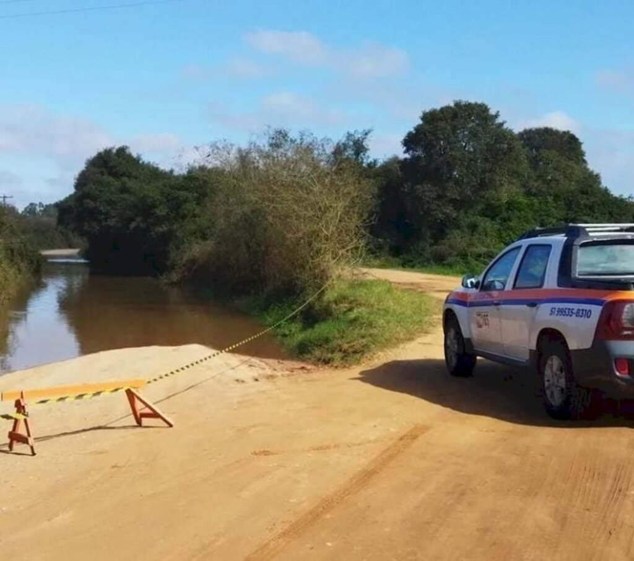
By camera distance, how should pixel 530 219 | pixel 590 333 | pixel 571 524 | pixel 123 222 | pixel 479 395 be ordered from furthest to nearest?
1. pixel 123 222
2. pixel 530 219
3. pixel 479 395
4. pixel 590 333
5. pixel 571 524

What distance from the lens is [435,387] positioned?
35.4ft

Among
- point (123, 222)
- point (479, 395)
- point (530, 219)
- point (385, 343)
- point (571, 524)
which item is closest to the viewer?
point (571, 524)

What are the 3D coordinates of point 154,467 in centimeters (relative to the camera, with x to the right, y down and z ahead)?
(-144, 166, 774)

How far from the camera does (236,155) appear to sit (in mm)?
41938

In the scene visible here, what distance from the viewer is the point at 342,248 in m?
25.1

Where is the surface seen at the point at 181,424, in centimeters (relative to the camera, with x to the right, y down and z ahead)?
(-151, 160, 966)

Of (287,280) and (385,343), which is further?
(287,280)

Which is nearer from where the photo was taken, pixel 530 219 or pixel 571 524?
pixel 571 524

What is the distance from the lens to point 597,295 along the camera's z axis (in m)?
7.91

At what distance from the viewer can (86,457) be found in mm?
8484

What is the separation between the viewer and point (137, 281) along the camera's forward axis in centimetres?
5128

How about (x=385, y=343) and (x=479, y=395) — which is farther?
(x=385, y=343)

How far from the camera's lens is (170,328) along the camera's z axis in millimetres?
26391

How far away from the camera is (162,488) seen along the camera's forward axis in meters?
7.02

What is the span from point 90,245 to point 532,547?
6784 centimetres

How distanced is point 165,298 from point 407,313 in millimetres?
22639

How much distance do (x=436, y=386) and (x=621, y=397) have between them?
3103mm

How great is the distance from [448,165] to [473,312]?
112 feet

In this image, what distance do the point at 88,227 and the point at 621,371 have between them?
6260 cm

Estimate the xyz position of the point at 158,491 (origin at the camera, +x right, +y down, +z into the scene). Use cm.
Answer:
(-126, 168, 696)

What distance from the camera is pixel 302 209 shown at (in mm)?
26281

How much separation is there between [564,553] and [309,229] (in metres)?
20.9
